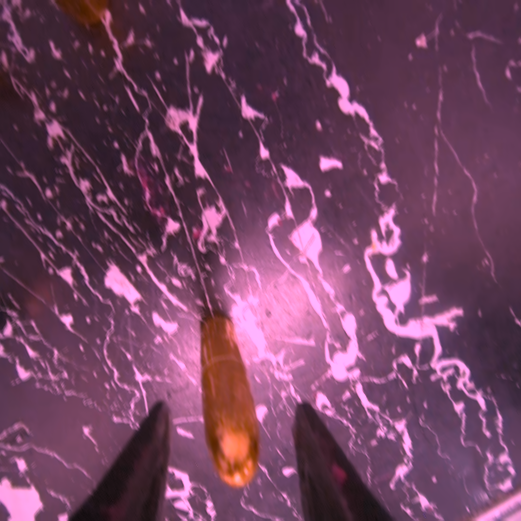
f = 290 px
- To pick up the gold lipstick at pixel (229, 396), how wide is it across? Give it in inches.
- 0.7 inches.
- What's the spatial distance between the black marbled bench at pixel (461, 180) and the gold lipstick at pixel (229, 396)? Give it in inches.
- 5.8 inches.
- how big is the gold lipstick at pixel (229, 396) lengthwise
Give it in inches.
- 2.8 inches.
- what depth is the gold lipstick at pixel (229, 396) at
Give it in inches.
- 3.9 inches.
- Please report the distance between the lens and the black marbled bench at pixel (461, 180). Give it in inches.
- 5.7 inches.
